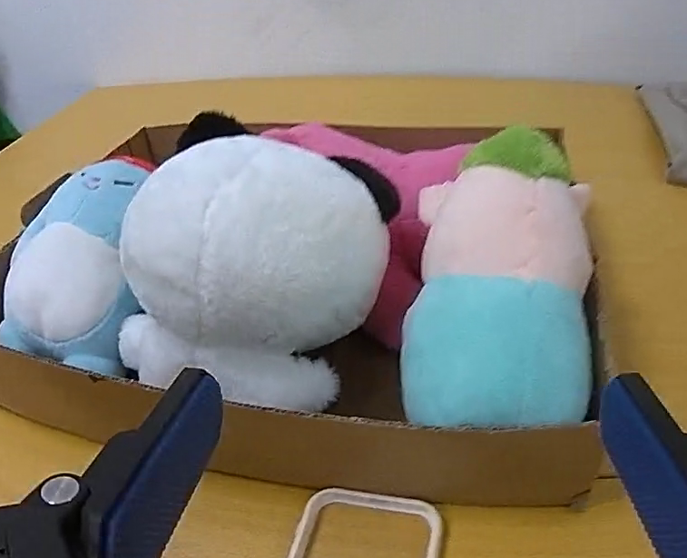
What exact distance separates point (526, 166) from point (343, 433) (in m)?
0.170

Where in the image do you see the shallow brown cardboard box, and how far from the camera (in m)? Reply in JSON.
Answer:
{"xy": [406, 455], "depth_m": 0.267}

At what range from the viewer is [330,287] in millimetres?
300

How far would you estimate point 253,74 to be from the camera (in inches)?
40.06

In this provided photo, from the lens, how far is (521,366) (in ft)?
0.800

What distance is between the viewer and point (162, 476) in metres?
0.090

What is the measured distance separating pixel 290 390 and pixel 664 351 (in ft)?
0.904

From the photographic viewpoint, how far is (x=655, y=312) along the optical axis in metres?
0.404

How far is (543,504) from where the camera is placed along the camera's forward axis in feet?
0.939

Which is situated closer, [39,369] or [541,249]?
[541,249]

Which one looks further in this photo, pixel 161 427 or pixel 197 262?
pixel 197 262

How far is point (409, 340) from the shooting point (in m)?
0.291

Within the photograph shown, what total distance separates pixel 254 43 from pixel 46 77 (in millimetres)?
550

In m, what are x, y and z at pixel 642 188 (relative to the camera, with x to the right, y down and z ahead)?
(0.341, -0.099, 0.567)

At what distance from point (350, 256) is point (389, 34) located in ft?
2.444

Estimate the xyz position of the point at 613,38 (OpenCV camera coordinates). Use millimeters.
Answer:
(470, -418, 828)

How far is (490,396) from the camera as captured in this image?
0.243 m

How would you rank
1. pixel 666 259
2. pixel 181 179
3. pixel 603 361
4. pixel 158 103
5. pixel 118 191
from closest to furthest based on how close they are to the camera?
pixel 603 361, pixel 181 179, pixel 118 191, pixel 666 259, pixel 158 103
